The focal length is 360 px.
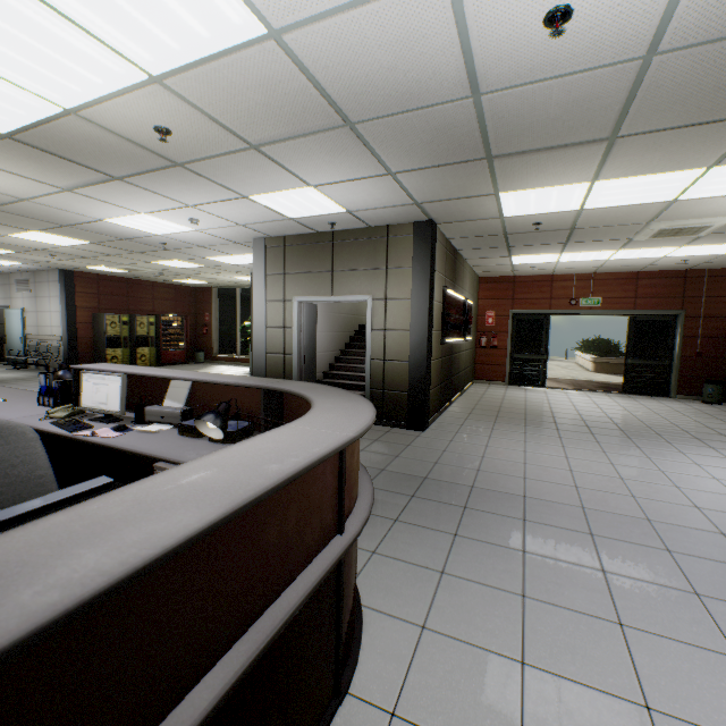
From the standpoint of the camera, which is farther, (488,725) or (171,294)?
(171,294)

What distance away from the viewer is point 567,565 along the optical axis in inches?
100

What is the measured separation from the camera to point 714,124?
287 centimetres

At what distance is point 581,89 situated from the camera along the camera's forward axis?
2.49m

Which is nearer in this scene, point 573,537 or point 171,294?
point 573,537

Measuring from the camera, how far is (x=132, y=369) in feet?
11.0

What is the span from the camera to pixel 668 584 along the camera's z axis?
2373 mm

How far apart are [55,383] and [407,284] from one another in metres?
4.57

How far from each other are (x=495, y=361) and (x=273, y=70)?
10128mm

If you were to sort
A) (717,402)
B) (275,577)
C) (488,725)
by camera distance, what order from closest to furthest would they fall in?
(275,577) < (488,725) < (717,402)

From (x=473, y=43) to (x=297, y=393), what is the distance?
2.32 m

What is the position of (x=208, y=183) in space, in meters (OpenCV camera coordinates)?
(-1.83, -2.12, 4.28)

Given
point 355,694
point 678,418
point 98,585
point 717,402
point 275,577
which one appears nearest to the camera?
point 98,585

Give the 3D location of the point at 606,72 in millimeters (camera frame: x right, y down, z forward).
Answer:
(1557, -1861, 2322)

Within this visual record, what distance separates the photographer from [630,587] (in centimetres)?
234

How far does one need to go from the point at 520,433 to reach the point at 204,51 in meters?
5.87

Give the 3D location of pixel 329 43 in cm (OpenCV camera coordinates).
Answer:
(-20, -188, 214)

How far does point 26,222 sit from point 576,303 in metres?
12.4

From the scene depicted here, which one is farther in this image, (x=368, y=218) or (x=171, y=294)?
(x=171, y=294)

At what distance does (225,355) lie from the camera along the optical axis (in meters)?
15.7

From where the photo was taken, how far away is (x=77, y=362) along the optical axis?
39.2 feet

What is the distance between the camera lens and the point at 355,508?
5.60ft

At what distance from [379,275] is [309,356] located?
84.6 inches
